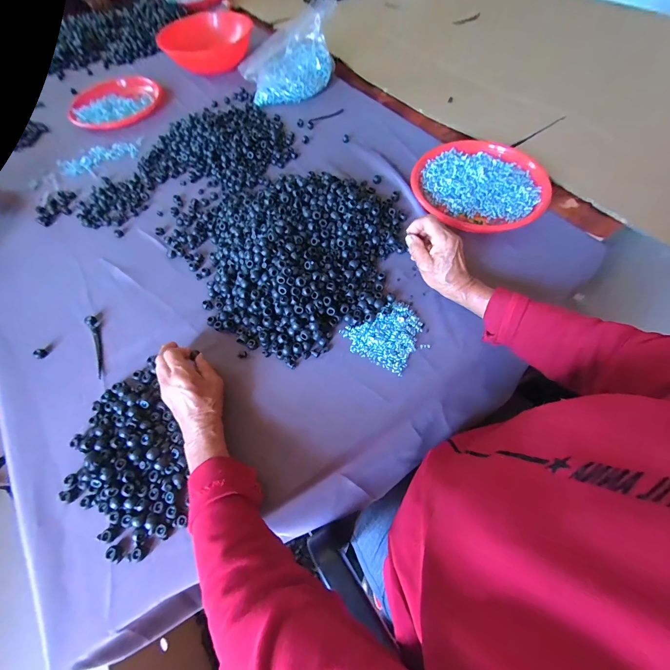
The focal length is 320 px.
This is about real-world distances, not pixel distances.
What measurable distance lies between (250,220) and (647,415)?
53.6cm

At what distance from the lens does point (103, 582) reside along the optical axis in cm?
36.8

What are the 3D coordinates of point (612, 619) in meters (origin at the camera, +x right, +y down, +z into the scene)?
(0.115, 0.118, 0.134)

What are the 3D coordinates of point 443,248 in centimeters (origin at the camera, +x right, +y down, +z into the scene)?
(15.0, -12.0, 44.8)

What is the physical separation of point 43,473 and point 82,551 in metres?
0.115

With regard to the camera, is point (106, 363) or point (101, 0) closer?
point (106, 363)

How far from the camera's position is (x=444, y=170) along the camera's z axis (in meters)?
0.631

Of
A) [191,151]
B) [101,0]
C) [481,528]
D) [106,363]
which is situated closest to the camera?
[481,528]

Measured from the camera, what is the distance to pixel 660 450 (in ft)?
0.621

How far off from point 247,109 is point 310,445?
0.779 metres

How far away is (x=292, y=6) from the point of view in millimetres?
1064

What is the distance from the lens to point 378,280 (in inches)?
20.63

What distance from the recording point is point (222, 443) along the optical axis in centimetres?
38.4

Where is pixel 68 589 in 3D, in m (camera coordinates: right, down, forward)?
(-0.295, 0.281, 0.359)

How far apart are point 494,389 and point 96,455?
0.563 m

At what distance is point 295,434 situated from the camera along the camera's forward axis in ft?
1.381

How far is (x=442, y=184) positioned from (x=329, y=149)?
25.7 centimetres

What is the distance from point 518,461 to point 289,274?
0.356m

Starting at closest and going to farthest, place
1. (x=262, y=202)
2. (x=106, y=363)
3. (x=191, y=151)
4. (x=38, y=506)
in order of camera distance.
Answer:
(x=38, y=506), (x=106, y=363), (x=262, y=202), (x=191, y=151)

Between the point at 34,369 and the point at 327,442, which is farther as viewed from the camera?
the point at 34,369

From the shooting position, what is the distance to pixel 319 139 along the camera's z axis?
70.5 cm

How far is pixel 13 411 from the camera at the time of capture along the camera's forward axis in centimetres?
45.9

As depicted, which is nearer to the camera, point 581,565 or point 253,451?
point 581,565
